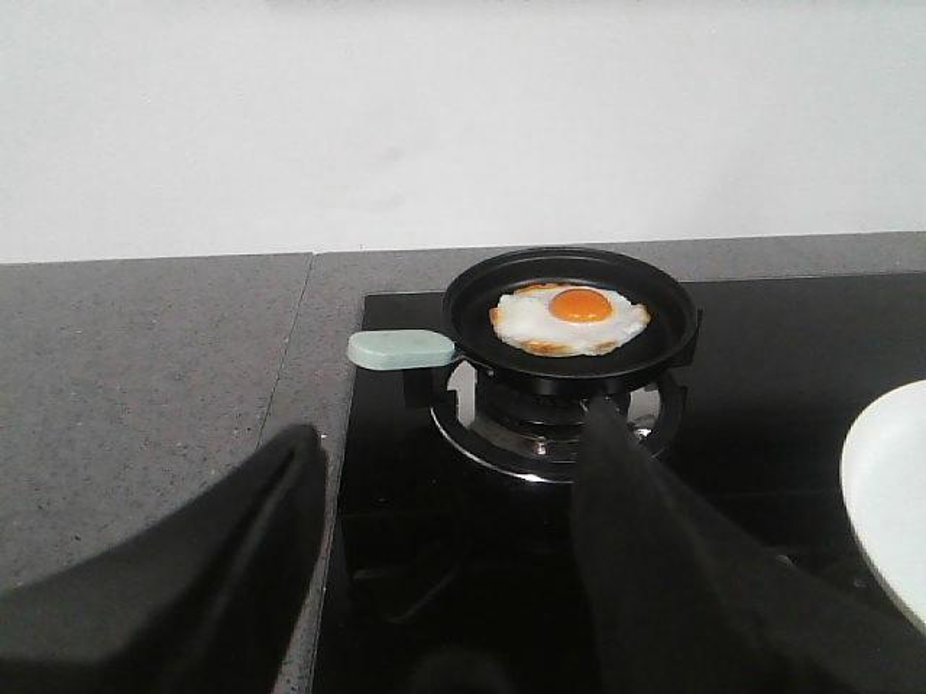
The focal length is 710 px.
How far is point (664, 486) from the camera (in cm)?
9.7
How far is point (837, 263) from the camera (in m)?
0.708
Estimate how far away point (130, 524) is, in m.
0.434
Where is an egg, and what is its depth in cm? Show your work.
Position in the image: (544, 318)
Opposite edges: (491, 320), (648, 320)
Span in the image = 648 - 491 = 157 px
Actual span: about 10.5 cm
Depth = focal length * actual span / span in the image = 710 * 10.5 / 157 = 47.5 cm
